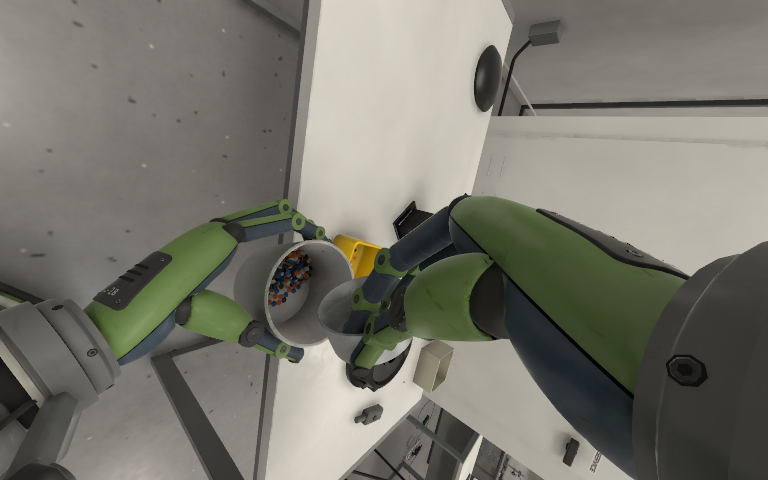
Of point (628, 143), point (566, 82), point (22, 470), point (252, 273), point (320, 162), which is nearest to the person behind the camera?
point (22, 470)

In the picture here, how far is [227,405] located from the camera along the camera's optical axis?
49.33 inches

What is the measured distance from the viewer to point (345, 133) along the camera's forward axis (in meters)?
0.41

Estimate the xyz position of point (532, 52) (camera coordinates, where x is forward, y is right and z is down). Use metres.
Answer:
(2.116, 1.142, -1.441)

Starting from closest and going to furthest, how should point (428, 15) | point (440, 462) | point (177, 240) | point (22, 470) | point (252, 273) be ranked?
point (22, 470) < point (177, 240) < point (252, 273) < point (428, 15) < point (440, 462)

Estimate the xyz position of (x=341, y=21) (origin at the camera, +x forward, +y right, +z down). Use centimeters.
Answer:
(35.8, -5.5, -28.4)

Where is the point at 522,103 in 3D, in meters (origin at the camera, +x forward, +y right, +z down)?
(3.154, 1.587, -1.564)

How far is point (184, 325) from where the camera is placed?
179 mm

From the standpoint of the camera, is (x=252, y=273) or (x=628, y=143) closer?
(x=252, y=273)

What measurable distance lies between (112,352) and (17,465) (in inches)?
2.25

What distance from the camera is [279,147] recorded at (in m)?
1.11

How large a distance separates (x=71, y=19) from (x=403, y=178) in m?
0.87

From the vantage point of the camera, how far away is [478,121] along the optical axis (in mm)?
747

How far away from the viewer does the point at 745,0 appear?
1.33 m

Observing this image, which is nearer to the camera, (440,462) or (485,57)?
(485,57)

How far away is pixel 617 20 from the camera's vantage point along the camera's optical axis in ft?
5.32

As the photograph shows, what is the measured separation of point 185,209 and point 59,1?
21.12 inches

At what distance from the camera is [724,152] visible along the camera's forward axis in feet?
1.97

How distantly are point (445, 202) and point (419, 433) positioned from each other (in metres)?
3.90

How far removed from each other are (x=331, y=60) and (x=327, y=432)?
27.15 inches

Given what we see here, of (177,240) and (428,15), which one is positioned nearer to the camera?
(177,240)

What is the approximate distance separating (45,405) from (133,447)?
1.34 m

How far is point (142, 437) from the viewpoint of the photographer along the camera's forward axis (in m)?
1.01
